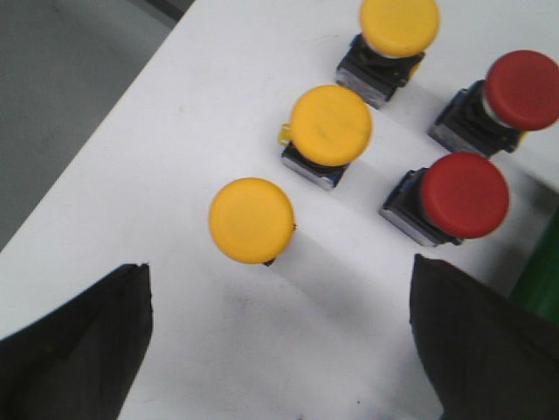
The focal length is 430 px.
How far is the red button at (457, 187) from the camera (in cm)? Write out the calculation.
True size ≈ 3.8 cm
Edges: (434, 164), (496, 226)
Size in pixels = √((496 − 434)² + (226 − 164)²) = 88 px
Distance = focal length × true size / size in pixels = 430 × 3.8 / 88 = 18.6 cm
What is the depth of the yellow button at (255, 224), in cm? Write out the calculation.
True size ≈ 3.8 cm
Edges: (221, 190), (282, 250)
Size in pixels = √((282 − 221)² + (250 − 190)²) = 86 px
Distance = focal length × true size / size in pixels = 430 × 3.8 / 86 = 19.0 cm
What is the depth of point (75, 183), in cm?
26.5
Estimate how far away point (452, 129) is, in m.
0.243
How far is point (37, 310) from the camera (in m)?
0.252
